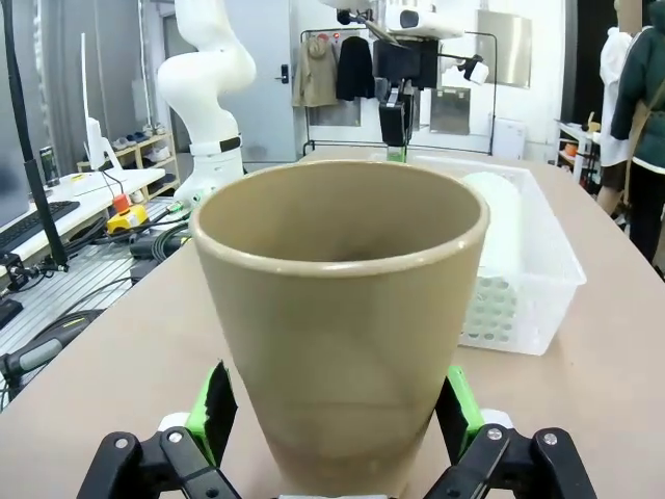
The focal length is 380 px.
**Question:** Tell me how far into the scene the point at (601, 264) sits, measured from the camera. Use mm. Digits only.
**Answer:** 365

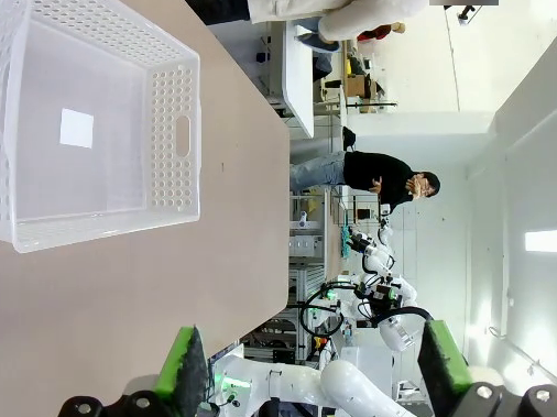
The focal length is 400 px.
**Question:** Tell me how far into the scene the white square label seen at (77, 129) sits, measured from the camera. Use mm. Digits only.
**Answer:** 373

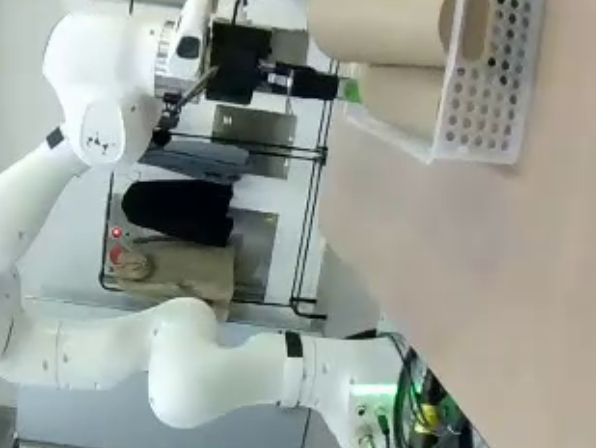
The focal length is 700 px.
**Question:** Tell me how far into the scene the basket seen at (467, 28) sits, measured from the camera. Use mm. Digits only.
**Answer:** 478

